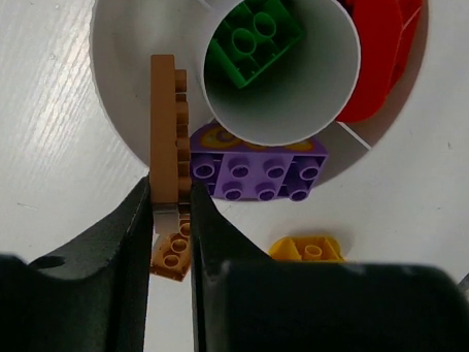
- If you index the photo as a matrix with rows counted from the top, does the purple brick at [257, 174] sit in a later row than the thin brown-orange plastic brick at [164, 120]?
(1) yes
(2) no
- (1)
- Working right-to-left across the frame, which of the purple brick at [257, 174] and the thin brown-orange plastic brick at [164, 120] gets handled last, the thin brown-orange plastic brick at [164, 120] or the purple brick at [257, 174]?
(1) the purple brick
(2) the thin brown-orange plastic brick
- (2)
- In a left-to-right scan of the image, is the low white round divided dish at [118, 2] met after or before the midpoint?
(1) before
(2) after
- (1)
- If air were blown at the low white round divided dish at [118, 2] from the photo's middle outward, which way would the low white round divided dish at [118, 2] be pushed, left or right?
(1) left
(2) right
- (1)
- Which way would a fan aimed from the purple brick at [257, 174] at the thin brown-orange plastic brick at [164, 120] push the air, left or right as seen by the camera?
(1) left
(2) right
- (1)
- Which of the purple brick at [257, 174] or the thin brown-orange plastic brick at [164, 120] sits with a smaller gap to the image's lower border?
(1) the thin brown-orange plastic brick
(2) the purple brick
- (2)
